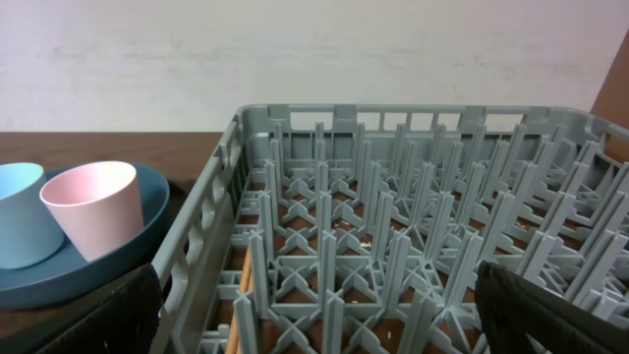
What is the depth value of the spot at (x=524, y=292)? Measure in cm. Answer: 7.5 cm.
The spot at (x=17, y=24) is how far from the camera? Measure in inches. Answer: 20.2 in.
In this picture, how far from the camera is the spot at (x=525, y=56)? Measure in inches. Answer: 21.3 in.
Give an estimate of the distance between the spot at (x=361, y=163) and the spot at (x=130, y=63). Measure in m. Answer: 0.430 m.
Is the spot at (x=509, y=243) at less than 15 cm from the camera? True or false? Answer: False.
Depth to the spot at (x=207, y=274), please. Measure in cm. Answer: 26.4 cm.
